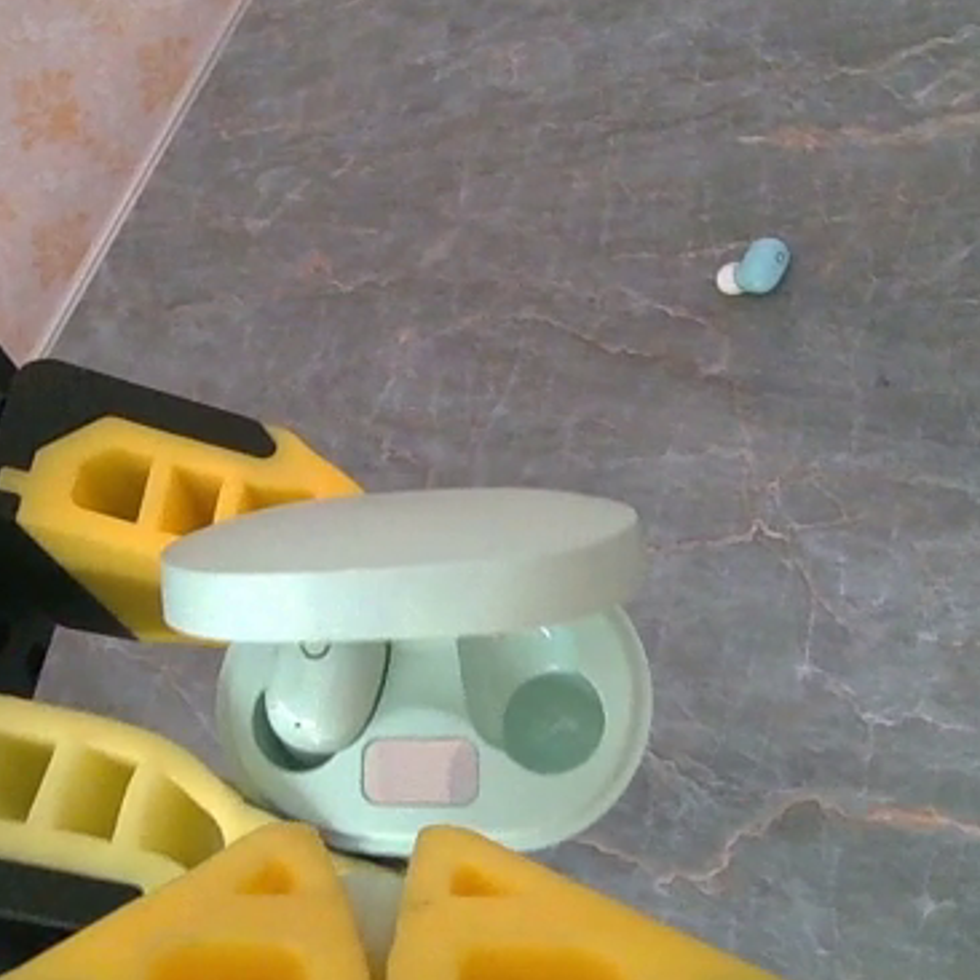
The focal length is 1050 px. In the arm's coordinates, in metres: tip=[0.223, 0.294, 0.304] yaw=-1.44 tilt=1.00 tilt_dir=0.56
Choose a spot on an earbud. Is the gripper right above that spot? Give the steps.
Earbud: pixel (325, 686)
Going straight down, the gripper lands at: (908, 923)
Gap right in the image ≈ -0.026 m
Gap up in the image ≈ 0.026 m
Image right, in the arm's axes = (cos(yaw), sin(yaw)) = (cos(-1.44), sin(-1.44)) = (0.130, -0.991)
Image up, in the arm's axes = (-sin(yaw), cos(yaw)) = (0.991, 0.130)
Move = gap right × image right + gap up × image up = -0.026 × (0.130, -0.991) + 0.026 × (0.991, 0.130) = (0.022, 0.029) m
Target = tip + move = (0.223, 0.294) + (0.022, 0.029) = (0.245, 0.323) m
Length of the move = √(0.022² + 0.029²) = 0.036 m
Lined up (within 0.02 m)? 0.036 ≥ 0.02, so no
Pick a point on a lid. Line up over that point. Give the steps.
Lid: pixel (432, 563)
Going straight down, the gripper lands at: (908, 923)
Gap right in the image ≈ 0.002 m
Gap up in the image ≈ 0.032 m
Image right, in the arm's axes = (cos(yaw), sin(yaw)) = (cos(-1.44), sin(-1.44)) = (0.130, -0.991)
Image up, in the arm's axes = (-sin(yaw), cos(yaw)) = (0.991, 0.130)
Move = gap right × image right + gap up × image up = 0.002 × (0.130, -0.991) + 0.032 × (0.991, 0.130) = (0.032, 0.002) m
Target = tip + move = (0.223, 0.294) + (0.032, 0.002) = (0.255, 0.296) m
Length of the move = √(0.032² + 0.002²) = 0.032 m
Lined up before moving (within 0.02 m)? 0.032 ≥ 0.02, so no
